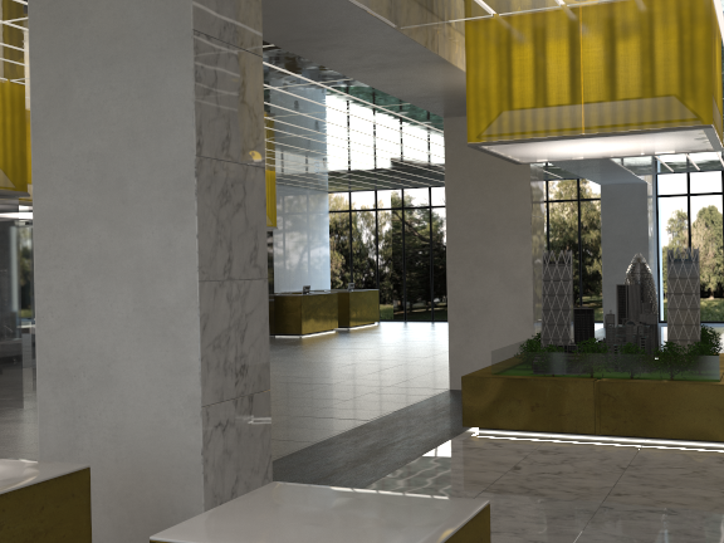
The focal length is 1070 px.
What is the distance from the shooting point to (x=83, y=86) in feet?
28.8

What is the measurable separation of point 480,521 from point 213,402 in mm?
3255

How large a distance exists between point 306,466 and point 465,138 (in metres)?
10.2

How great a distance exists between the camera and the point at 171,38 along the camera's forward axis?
8.51 meters

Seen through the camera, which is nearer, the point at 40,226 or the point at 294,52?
the point at 40,226

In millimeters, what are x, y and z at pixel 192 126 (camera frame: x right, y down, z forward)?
(-1332, -1156, 8451)

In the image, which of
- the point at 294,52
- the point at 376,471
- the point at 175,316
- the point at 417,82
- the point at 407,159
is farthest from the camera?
the point at 407,159

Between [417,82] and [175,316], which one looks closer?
[175,316]

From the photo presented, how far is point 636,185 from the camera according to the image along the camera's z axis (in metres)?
42.9

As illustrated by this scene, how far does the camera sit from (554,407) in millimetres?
15833

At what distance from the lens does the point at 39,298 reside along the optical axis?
29.4 ft

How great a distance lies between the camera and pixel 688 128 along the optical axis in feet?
49.0

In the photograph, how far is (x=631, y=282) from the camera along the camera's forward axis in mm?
19551

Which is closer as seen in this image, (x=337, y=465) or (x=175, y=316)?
(x=175, y=316)

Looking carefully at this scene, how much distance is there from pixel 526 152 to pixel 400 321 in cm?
3183

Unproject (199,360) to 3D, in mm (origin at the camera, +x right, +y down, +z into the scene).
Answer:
(-1290, 706, 8459)

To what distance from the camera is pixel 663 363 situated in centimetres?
1574

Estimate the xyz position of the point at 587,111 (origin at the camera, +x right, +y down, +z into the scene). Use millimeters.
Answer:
(2928, -2144, 15318)

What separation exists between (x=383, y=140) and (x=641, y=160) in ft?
41.7

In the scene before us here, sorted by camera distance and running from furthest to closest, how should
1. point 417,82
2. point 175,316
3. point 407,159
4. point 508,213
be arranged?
1. point 407,159
2. point 508,213
3. point 417,82
4. point 175,316

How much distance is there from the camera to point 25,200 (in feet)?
69.7

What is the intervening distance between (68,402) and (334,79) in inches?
482

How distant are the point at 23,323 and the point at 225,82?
63.4 feet
